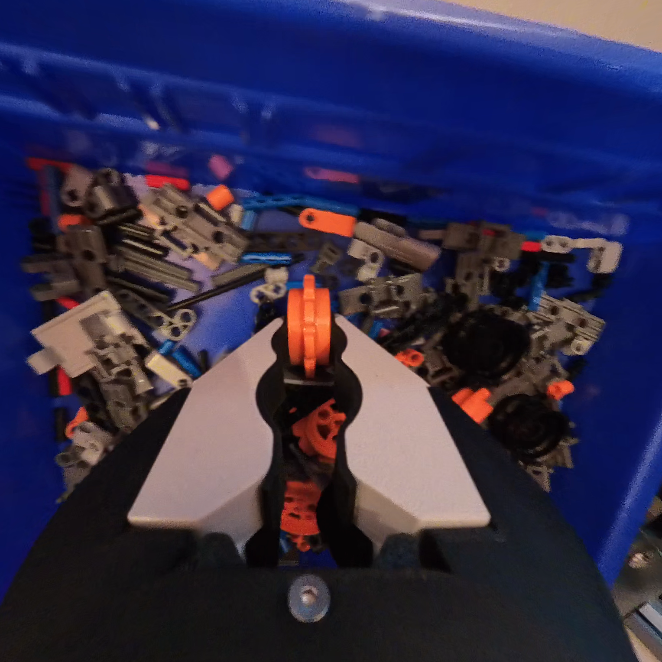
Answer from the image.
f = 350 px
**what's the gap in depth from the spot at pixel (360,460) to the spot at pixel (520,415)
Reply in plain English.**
It's 104 mm farther away.

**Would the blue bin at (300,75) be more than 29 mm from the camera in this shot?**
Yes

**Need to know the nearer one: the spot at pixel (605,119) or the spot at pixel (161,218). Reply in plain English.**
It's the spot at pixel (605,119).

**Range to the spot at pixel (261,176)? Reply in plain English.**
Roughly 128 mm from the viewpoint.

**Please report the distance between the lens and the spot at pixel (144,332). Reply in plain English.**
It's roughly 152 mm from the lens.

